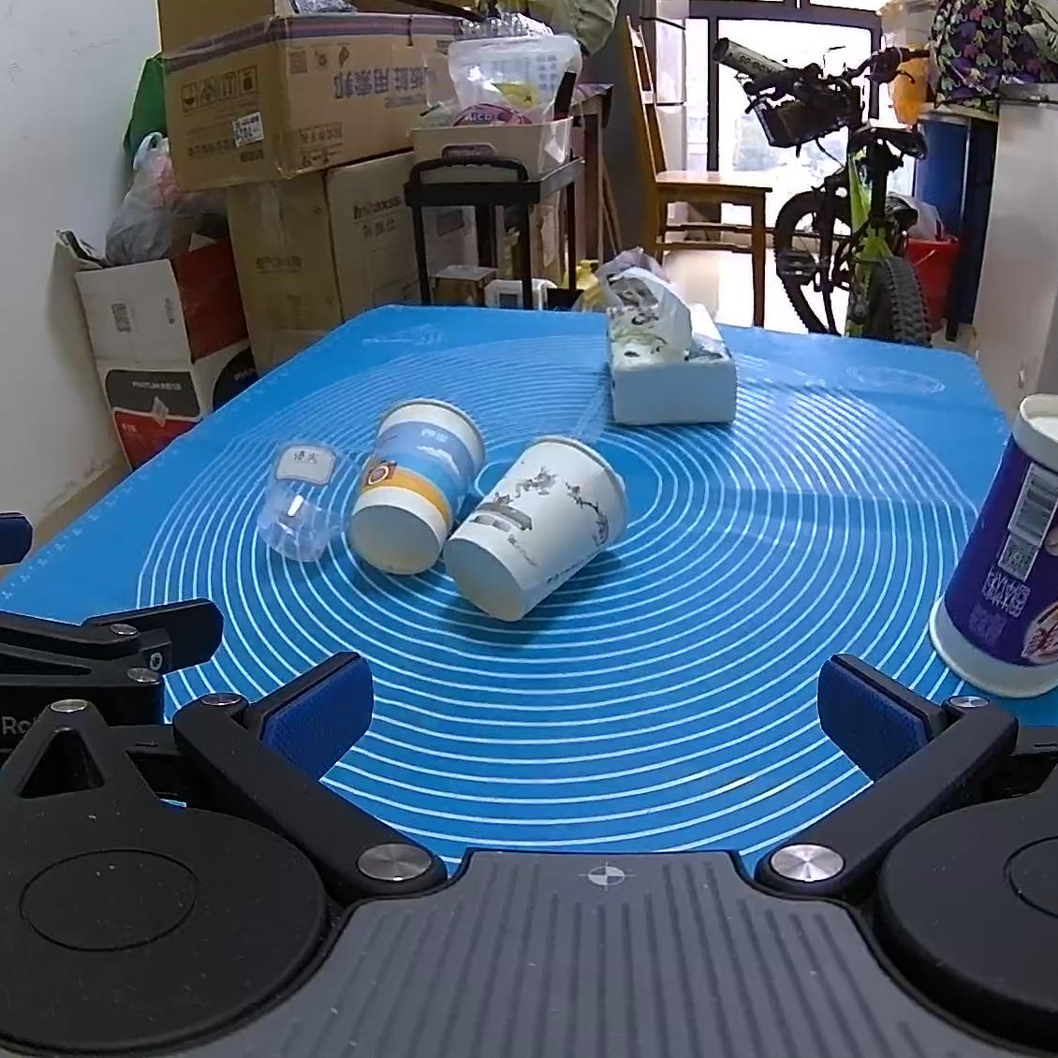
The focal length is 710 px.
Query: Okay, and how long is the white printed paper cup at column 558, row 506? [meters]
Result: 0.096
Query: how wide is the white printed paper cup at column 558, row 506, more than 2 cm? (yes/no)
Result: Yes.
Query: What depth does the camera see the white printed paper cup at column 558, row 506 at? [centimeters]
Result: 33.3
